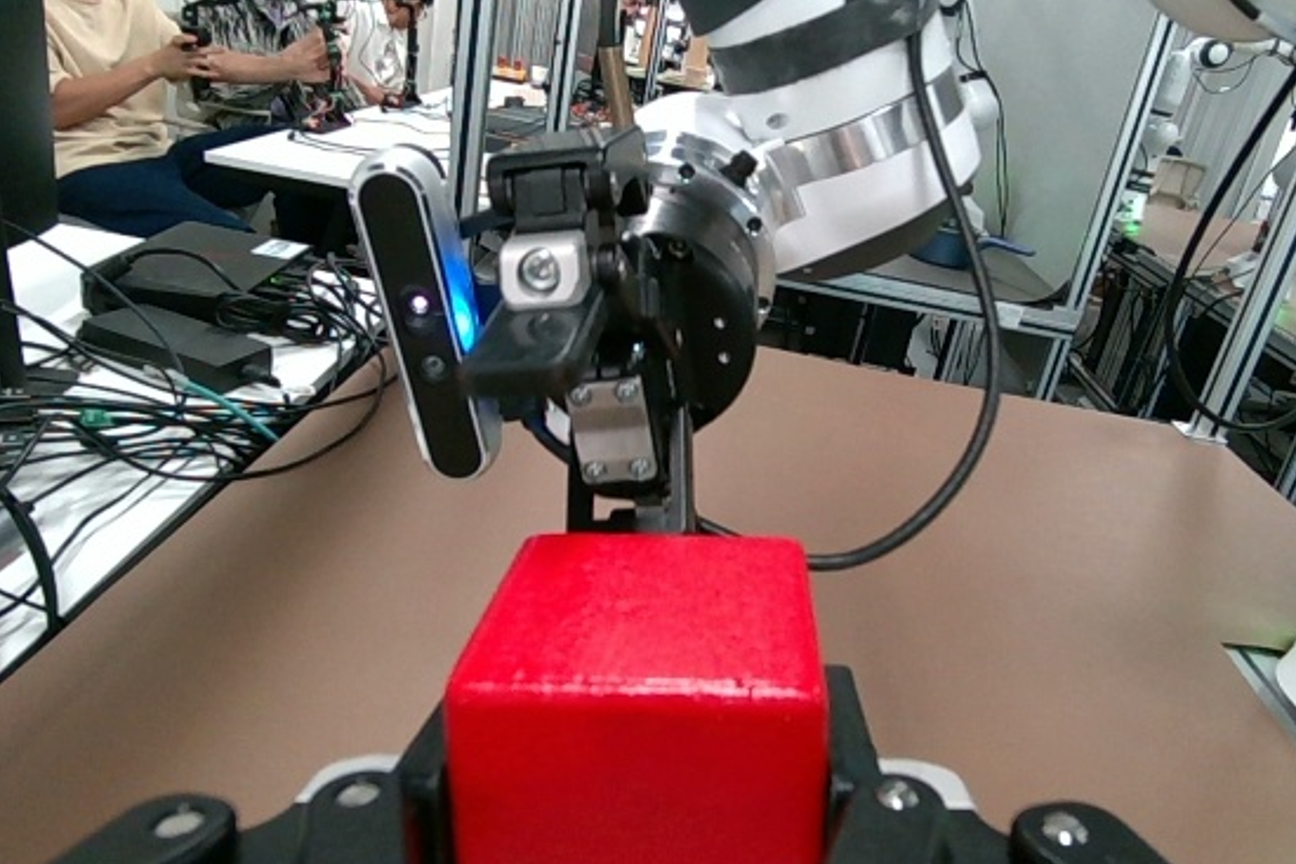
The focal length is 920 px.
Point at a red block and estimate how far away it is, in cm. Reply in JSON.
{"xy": [639, 712], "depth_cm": 12.7}
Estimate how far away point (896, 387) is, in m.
1.446
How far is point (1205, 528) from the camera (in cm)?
116.9
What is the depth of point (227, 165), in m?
2.132
